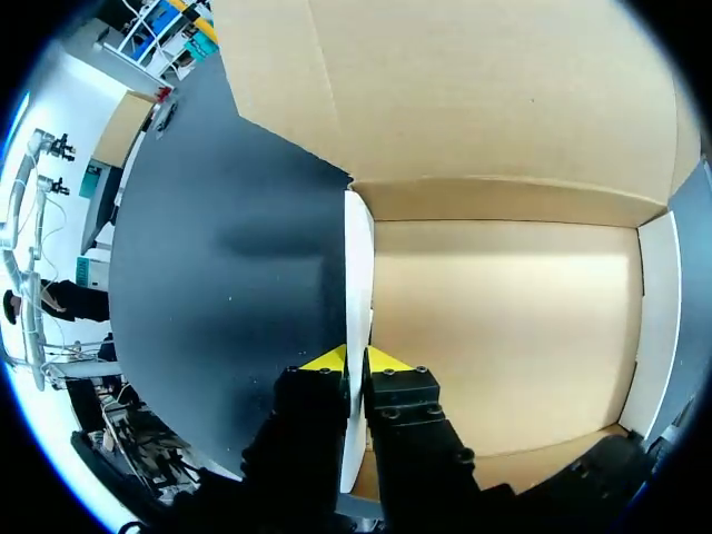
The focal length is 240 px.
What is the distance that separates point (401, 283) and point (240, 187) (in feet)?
0.44

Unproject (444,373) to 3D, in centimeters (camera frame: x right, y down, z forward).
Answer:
(5.2, 6.8, 12.4)

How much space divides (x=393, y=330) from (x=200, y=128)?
0.984ft

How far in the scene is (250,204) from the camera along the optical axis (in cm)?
15.0

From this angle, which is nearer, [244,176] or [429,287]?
[429,287]

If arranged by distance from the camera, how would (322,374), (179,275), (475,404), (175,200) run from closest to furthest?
(322,374) → (475,404) → (179,275) → (175,200)

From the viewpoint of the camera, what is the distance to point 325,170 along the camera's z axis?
0.14m

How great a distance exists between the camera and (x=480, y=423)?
0.390ft

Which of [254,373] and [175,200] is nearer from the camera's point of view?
[254,373]

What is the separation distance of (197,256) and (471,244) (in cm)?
20.3

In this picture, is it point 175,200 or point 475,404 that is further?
point 175,200

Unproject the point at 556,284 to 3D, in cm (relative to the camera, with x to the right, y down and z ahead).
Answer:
(13.3, 1.6, 11.5)

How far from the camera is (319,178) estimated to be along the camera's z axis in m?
0.14

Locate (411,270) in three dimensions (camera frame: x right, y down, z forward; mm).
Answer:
(30, 6, 130)

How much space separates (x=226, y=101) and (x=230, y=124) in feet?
0.19

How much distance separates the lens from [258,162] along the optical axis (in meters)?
0.15

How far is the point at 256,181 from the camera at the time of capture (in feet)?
0.50

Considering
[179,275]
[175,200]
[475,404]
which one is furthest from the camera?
[175,200]

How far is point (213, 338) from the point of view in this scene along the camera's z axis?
0.15 metres

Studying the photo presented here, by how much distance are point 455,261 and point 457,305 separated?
25 millimetres

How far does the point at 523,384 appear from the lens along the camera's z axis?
11.5cm

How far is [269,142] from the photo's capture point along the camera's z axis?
15.5 centimetres

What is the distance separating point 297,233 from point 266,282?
3.6 centimetres
